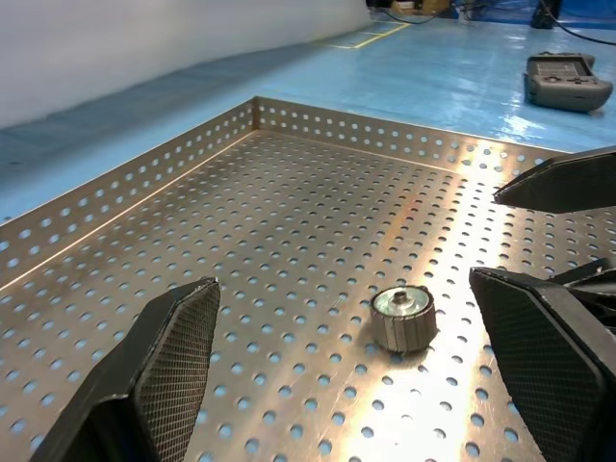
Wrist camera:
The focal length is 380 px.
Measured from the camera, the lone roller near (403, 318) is 199 millimeters away.
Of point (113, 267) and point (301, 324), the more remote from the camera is point (113, 267).
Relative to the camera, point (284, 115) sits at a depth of 467 millimeters.
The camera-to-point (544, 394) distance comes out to 73 millimeters.
